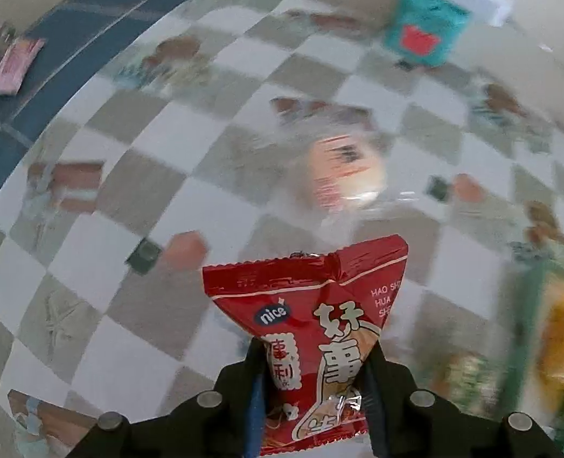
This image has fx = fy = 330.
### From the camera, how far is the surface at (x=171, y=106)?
about 11.0 inches

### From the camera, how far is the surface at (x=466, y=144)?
about 11.4 inches

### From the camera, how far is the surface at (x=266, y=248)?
about 9.1 inches

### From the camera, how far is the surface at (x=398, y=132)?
about 11.3 inches

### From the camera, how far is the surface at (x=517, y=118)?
about 12.7 inches

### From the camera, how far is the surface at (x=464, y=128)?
about 11.8 inches

